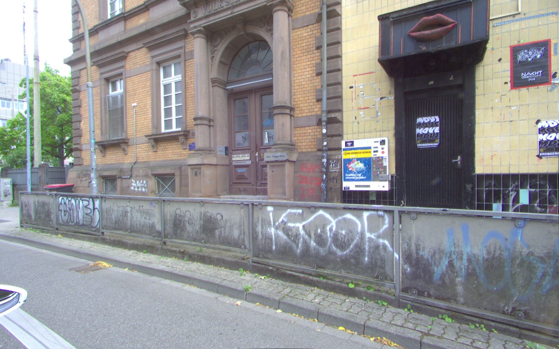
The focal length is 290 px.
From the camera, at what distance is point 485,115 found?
5.25 meters

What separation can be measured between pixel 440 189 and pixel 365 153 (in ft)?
5.43

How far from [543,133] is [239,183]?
6.89m

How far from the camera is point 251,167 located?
8.39 m

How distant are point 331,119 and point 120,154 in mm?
8184

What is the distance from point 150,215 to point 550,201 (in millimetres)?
7054

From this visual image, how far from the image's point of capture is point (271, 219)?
4044 millimetres

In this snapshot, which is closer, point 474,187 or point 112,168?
point 474,187

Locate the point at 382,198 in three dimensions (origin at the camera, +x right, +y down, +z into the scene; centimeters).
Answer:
(216, 37, 602)

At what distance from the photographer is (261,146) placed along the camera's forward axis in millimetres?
8203

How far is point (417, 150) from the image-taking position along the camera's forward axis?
19.6ft

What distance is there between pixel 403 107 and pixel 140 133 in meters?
8.54

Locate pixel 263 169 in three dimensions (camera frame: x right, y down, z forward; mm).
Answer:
(-479, -294, 8199)

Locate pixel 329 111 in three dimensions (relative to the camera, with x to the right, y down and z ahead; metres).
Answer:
(1.16, -1.52, 6.62)

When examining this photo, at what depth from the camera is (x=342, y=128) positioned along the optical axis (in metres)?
6.48

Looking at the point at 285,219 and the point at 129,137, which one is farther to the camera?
the point at 129,137

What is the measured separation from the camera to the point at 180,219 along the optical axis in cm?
510

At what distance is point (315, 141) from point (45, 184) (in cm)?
1325

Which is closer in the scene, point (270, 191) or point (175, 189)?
point (270, 191)

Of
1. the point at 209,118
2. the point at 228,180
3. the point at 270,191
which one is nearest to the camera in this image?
the point at 270,191

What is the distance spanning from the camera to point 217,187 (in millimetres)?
8362

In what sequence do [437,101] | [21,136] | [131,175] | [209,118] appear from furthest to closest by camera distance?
1. [21,136]
2. [131,175]
3. [209,118]
4. [437,101]

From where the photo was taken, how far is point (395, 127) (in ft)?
19.7
